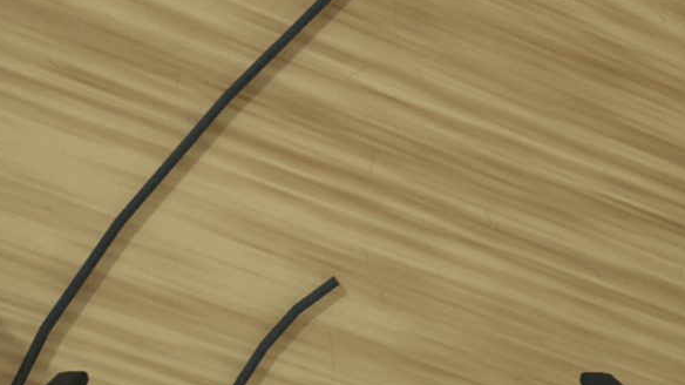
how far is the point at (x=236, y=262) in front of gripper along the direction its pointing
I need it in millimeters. Approx. 84 mm
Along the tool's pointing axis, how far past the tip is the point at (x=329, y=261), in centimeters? Approx. 8.8 cm
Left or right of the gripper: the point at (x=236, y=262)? Left
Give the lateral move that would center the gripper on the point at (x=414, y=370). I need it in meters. Right: 0.035 m
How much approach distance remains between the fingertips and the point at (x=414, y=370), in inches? Approx. 3.0 in
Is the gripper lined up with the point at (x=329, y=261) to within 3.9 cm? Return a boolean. True
